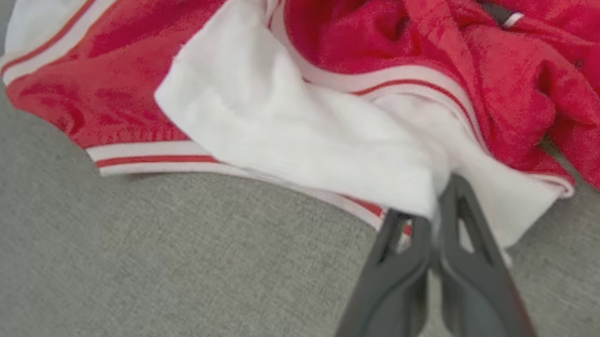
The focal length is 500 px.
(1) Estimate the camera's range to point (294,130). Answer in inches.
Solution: 5.4 inches
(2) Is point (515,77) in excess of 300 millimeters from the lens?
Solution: no
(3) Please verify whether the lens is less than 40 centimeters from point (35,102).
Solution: yes
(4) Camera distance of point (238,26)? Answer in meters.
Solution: 0.155 meters
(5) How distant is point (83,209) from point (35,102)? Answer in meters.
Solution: 0.054 meters
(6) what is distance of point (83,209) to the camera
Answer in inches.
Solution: 10.3 inches
